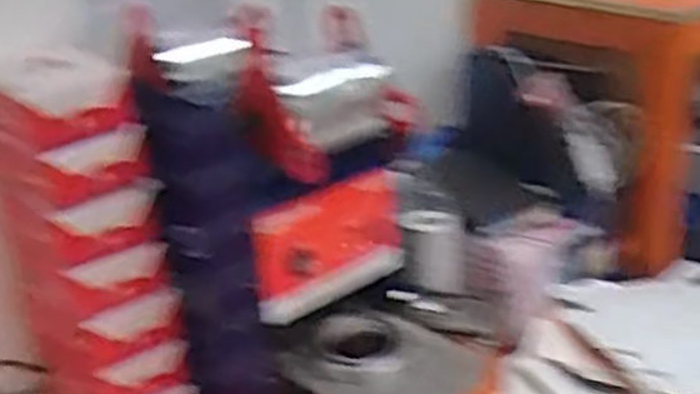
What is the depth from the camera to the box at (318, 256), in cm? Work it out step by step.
Edge pixels: (395, 173), (265, 323)
Actual size across the line of sight ≈ 22.8 cm
Size in the image = sqrt((395 - 265)^2 + (323 - 173)^2) = 198 px
Focal length ≈ 930 px
Distance from the camera = focal length * actual size / size in the image = 930 * 22.8 / 198 = 107.1 cm
